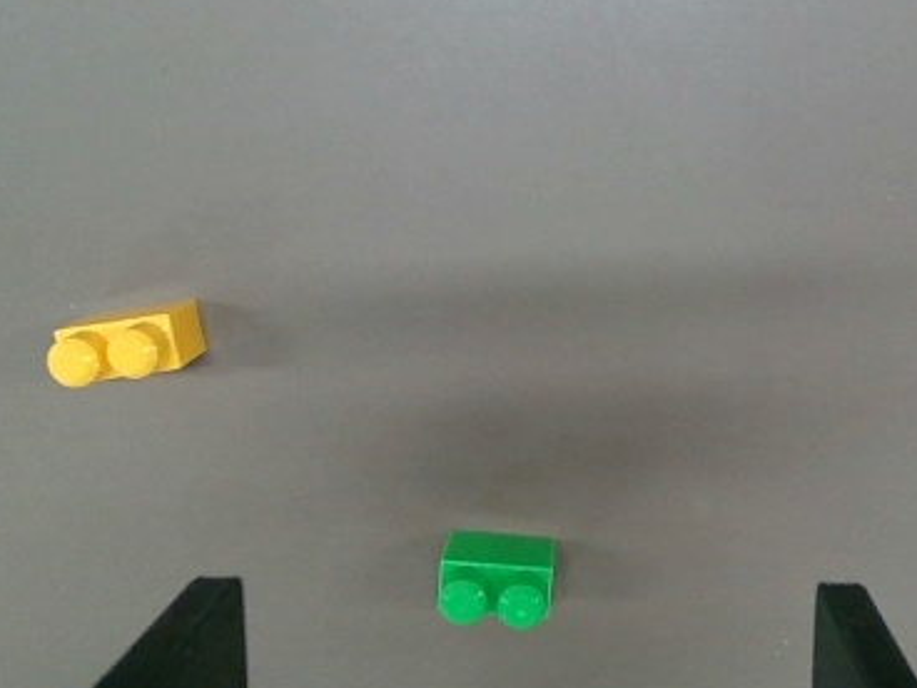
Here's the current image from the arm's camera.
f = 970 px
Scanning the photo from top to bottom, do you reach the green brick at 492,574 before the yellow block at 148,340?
no

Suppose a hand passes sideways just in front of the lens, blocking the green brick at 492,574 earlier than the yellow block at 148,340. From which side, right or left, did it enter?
right

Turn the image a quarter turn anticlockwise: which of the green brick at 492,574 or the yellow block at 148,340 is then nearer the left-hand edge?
the yellow block

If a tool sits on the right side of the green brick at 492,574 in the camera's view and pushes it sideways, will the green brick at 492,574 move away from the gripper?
yes

